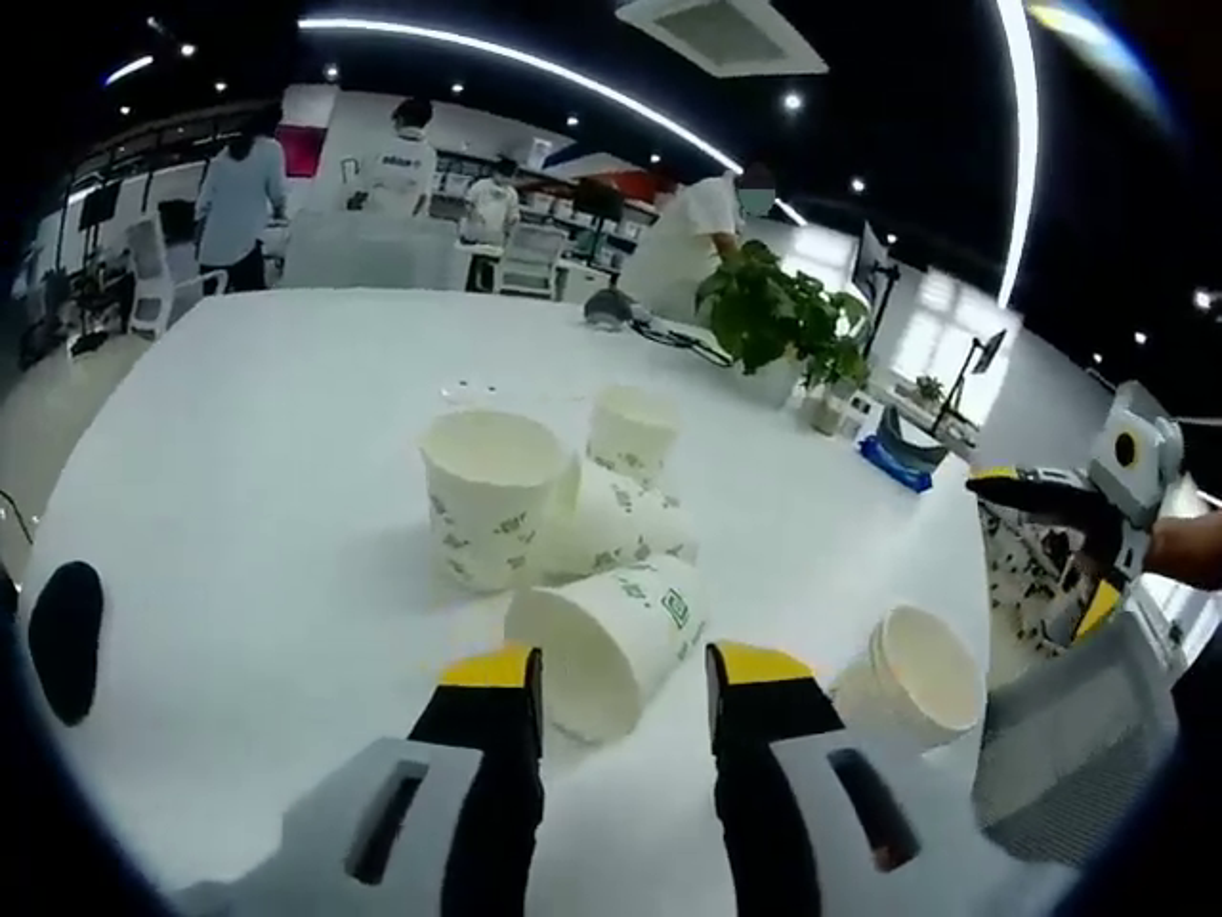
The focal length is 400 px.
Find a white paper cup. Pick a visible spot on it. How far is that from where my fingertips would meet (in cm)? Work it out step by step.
Where the fingertips would meet: pixel (612, 612), depth ≈ 12.4 cm
White paper cup: pixel (634, 428), depth ≈ 27.8 cm
Forward = object depth - fingertip depth = 27.8 - 12.4 = 15.4 cm
Right of the fingertips ≈ 1.3 cm
Down from the fingertips ≈ -7.0 cm
Total distance = √(forward² + right² + down²) = √(15.4² + 1.3² + (-7.0)²) = 17.0 cm
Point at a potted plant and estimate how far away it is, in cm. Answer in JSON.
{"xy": [774, 319], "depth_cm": 66.2}
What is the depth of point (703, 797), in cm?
13.6
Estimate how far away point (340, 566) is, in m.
0.187
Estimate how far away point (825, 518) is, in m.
0.420
